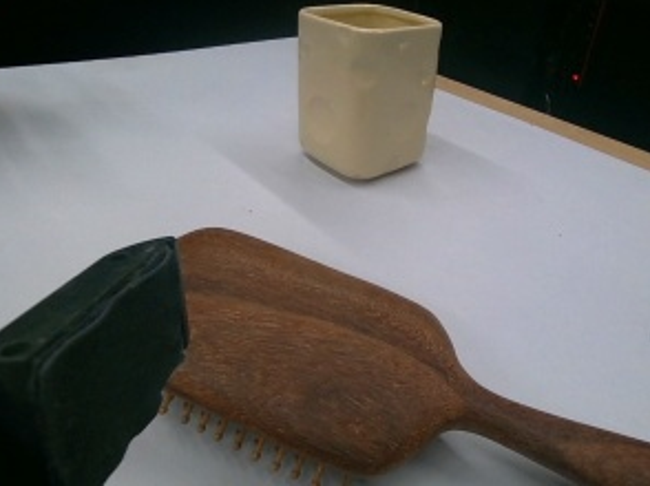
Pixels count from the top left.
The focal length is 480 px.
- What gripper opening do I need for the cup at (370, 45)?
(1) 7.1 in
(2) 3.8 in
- 2
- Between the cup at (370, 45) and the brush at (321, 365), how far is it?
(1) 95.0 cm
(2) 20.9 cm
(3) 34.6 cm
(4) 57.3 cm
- 2
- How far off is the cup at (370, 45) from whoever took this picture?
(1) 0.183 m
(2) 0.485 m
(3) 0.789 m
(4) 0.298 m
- 4
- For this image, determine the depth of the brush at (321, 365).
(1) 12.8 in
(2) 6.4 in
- 2
